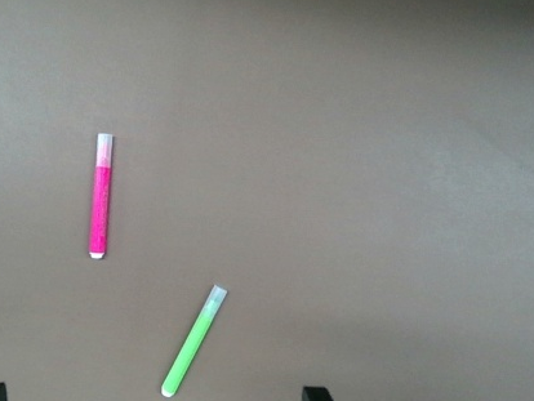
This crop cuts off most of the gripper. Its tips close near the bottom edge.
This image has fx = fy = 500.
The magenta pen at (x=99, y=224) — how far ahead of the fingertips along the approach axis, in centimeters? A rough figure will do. about 37 cm
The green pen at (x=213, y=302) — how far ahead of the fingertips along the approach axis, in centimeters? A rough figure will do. about 37 cm
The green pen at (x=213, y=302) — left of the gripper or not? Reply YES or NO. NO
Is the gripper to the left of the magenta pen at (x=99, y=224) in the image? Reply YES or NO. NO
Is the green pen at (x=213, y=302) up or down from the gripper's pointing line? down
